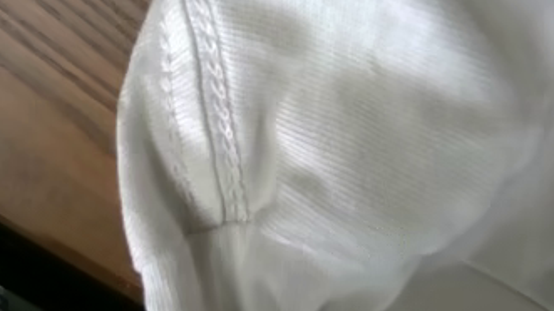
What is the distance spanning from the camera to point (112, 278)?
0.263 m

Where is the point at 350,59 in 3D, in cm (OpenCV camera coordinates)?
(1.4, -1.8, 10.5)

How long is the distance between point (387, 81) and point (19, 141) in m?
0.146

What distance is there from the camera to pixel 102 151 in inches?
7.18

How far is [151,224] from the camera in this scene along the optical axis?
0.092 m

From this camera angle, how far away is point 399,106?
11.0 centimetres

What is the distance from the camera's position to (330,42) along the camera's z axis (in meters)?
0.103

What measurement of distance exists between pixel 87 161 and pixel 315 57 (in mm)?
116

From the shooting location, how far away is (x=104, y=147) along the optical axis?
7.09 inches

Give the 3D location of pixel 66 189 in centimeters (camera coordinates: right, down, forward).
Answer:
(-8.5, 1.4, 21.1)

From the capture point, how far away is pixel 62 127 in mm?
180

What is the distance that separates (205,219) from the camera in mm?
96

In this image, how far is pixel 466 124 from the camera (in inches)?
4.45

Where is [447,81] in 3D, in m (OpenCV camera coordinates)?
(0.032, -0.014, 0.108)
